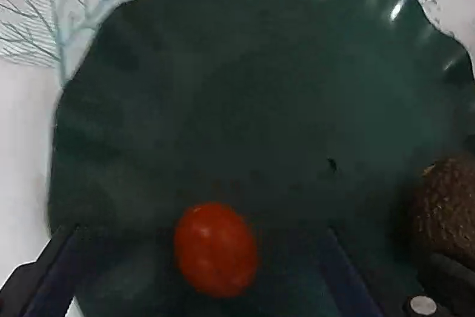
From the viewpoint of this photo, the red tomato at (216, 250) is 13.0 centimetres away.
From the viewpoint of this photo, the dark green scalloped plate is 17.9 centimetres away.
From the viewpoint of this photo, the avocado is 12.0 centimetres away.
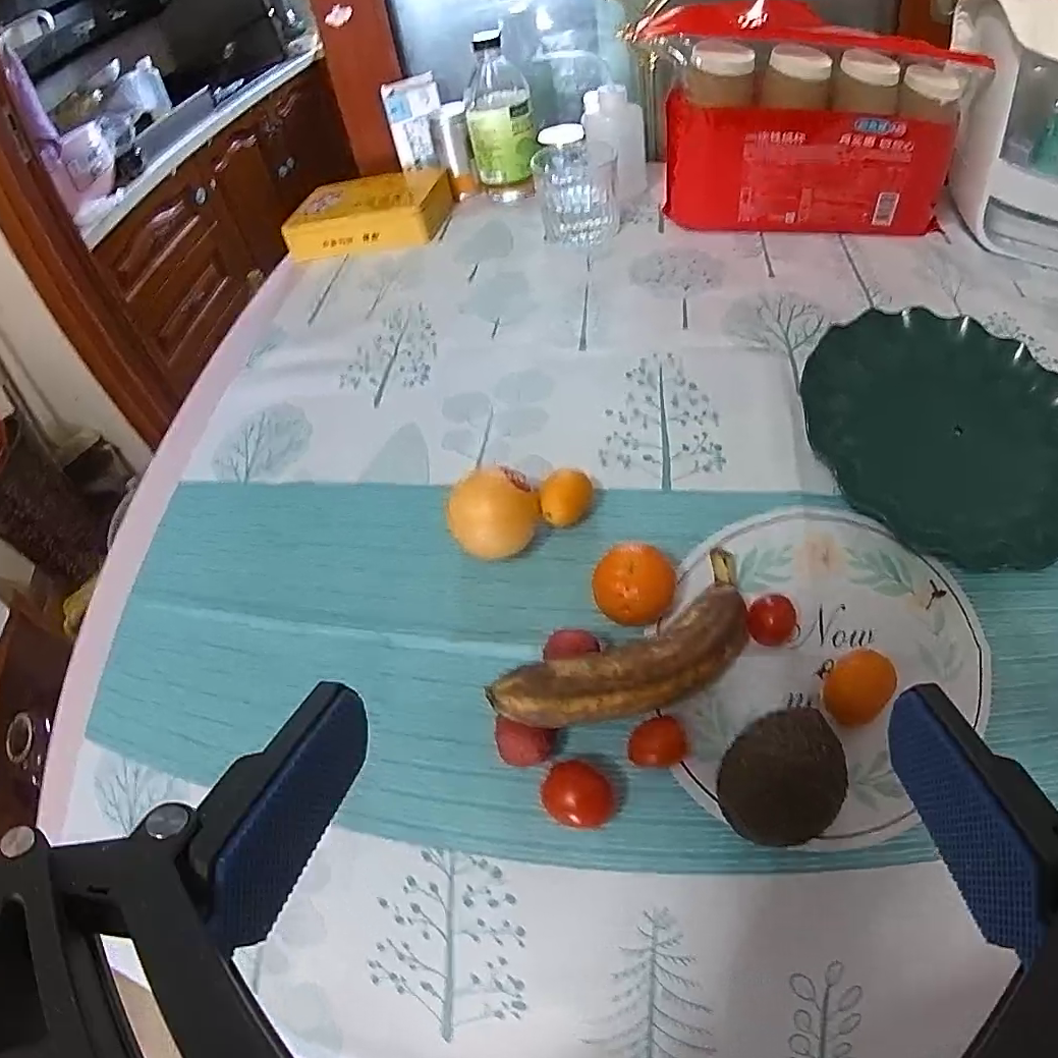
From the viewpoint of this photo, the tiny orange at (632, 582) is 32.7 centimetres away.
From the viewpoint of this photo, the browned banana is 28.6 centimetres away.
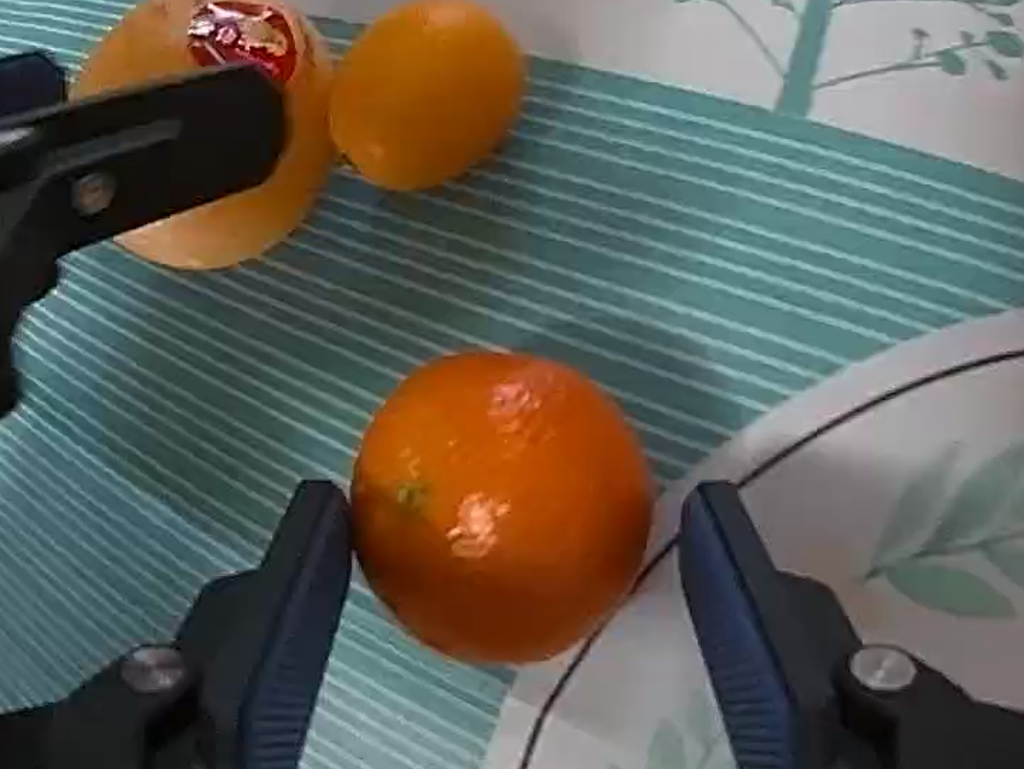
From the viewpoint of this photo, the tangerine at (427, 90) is 14.3 centimetres away.
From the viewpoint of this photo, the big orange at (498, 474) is 10.3 centimetres away.
